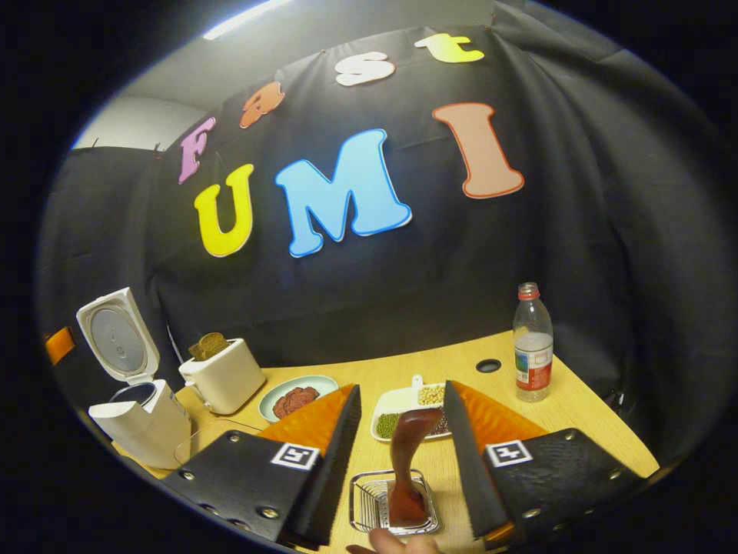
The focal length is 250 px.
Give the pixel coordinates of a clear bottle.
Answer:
(532, 342)

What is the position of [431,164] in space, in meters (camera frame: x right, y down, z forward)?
(0.135, -0.293, 0.495)

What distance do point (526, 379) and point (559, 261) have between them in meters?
0.344

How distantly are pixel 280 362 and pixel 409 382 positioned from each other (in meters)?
0.447

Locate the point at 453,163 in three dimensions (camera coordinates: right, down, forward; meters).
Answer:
(0.183, -0.293, 0.479)

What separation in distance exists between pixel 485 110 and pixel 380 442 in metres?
0.827

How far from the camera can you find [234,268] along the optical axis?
0.716 metres

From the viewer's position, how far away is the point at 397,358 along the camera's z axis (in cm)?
59.7

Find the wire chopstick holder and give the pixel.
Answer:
(368, 504)

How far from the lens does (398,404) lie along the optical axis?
403 mm

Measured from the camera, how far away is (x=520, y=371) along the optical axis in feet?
0.941

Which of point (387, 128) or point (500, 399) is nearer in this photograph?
point (500, 399)

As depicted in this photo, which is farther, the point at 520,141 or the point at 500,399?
the point at 520,141

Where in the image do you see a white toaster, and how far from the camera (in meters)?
(222, 377), 0.485 meters

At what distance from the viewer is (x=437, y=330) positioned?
565 millimetres

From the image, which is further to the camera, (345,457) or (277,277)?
(277,277)

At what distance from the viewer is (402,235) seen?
0.545m

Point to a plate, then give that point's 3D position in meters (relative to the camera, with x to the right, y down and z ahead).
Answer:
(267,402), at (-0.254, 0.336, 0.487)

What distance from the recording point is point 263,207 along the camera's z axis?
2.150 feet

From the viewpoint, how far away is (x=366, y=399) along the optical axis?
1.490ft

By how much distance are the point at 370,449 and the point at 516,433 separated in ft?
1.098
